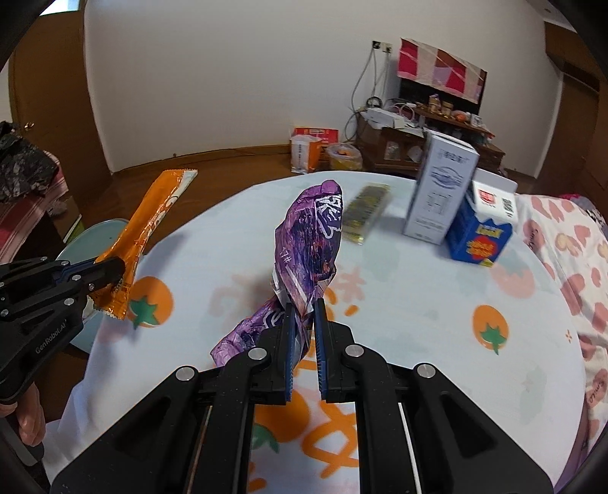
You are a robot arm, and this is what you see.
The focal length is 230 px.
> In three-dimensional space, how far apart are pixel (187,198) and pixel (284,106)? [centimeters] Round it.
about 104 cm
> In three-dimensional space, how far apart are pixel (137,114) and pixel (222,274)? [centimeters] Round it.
about 216 cm
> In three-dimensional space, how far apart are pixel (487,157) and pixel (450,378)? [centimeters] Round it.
about 236 cm
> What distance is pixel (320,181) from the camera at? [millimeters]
about 350 mm
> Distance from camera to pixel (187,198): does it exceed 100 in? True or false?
false
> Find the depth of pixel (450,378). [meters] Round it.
about 0.15 m
